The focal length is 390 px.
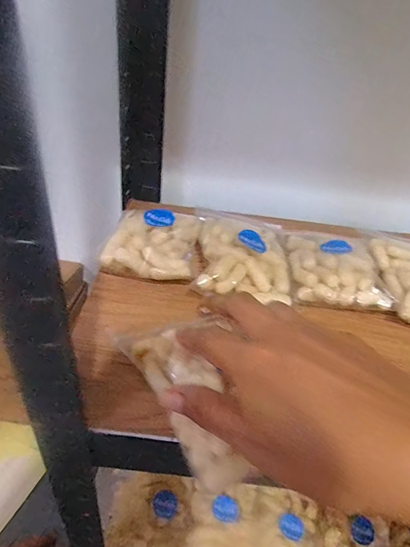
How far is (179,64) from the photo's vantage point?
1.300 ft

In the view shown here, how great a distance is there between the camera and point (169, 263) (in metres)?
0.33

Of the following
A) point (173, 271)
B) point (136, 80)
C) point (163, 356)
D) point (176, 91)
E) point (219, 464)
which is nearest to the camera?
point (219, 464)

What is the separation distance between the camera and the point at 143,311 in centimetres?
31.8

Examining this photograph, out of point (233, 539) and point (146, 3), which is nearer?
point (146, 3)

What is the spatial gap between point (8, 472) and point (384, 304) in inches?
23.09

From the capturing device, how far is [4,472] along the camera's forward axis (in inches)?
22.71

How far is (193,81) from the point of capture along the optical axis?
426 millimetres

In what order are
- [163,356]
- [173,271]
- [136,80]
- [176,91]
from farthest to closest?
1. [176,91]
2. [136,80]
3. [173,271]
4. [163,356]

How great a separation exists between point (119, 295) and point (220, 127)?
0.897ft

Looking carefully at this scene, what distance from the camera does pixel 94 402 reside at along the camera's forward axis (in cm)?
24.8

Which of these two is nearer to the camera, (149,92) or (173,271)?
(173,271)

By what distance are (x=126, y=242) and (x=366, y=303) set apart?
0.691 feet

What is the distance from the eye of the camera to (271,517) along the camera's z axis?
447mm

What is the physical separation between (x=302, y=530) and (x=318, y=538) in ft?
0.08

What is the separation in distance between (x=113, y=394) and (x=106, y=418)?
1.7 cm

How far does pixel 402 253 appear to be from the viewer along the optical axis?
0.37 m

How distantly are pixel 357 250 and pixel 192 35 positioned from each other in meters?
0.27

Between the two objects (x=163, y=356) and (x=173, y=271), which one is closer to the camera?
(x=163, y=356)

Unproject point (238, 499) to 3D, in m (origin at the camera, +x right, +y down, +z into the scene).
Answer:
(0.040, 0.271, 0.455)

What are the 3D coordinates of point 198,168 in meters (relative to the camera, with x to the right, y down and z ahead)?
(-0.008, -0.132, 0.496)

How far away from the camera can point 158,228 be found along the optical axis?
36.2 cm

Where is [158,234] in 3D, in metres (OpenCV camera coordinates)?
(-0.043, -0.036, 0.358)
